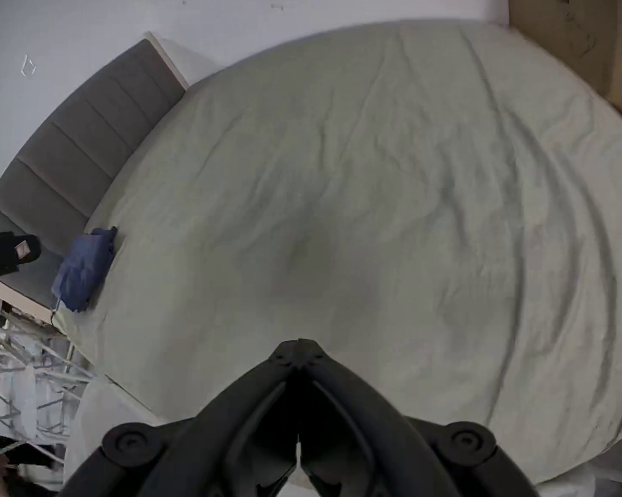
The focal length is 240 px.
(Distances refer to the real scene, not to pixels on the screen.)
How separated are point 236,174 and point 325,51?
1.687ft

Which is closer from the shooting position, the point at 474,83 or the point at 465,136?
the point at 465,136

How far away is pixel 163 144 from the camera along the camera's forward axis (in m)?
0.577

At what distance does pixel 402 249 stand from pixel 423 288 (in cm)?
4.2

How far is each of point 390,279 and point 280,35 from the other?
41.42 inches

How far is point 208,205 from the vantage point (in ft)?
1.119

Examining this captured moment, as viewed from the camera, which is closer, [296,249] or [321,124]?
[296,249]

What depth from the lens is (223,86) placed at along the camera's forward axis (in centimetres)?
65.7

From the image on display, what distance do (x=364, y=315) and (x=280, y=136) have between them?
309mm

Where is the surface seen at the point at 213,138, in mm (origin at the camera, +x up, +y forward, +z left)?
(232, 452, 203)

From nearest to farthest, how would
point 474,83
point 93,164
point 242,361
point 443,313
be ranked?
point 443,313 → point 242,361 → point 474,83 → point 93,164

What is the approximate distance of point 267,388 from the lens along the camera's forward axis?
2.83 inches

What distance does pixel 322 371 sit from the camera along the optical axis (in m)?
0.081

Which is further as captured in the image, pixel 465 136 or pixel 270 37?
pixel 270 37

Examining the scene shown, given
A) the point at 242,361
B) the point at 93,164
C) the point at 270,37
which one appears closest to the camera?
the point at 242,361

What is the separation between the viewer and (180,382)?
21.6 cm

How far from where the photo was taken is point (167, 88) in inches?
32.10

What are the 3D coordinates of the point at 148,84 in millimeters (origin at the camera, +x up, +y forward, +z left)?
(697, 716, 676)

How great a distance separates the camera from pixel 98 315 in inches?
12.43

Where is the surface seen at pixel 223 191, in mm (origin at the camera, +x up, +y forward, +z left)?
(86, 345, 131)

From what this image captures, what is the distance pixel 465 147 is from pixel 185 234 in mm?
402

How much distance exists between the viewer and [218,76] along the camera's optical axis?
782 mm

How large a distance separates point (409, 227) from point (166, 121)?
0.917m
